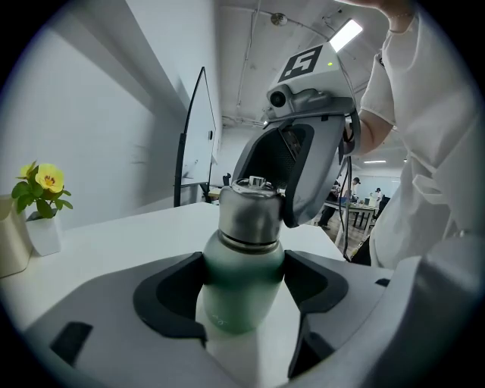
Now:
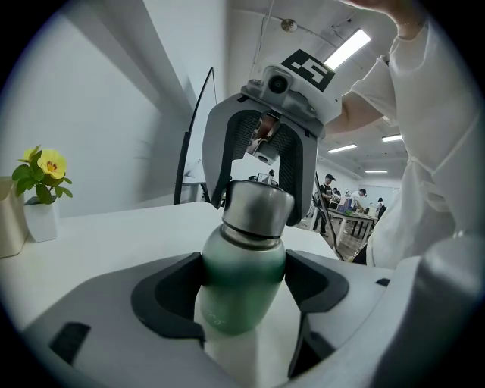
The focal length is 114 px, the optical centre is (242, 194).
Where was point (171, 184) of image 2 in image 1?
[170, 187]
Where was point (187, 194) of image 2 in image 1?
[187, 195]
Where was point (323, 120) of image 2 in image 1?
moved
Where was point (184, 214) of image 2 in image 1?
[184, 217]
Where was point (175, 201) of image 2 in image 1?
[175, 204]
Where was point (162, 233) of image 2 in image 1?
[163, 236]
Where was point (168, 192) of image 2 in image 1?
[167, 194]
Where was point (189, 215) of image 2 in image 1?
[189, 217]
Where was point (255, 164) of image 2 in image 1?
hidden
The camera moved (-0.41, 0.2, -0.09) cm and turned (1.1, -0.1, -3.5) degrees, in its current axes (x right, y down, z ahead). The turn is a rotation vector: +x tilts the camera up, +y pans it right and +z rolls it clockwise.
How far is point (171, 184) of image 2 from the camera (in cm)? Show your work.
Same point in image 1: (170, 187)
Lens distortion: too large to triangulate
Depth ≈ 107.8 cm
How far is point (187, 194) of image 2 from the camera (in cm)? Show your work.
Same point in image 1: (187, 195)
Lens distortion: small
Without the rotation = (187, 195) rotated by (-1.1, 0.1, 3.5) degrees = (187, 194)
Shift in x = 187 - 187 = 0 px, too small to triangulate
Depth ≈ 173.8 cm
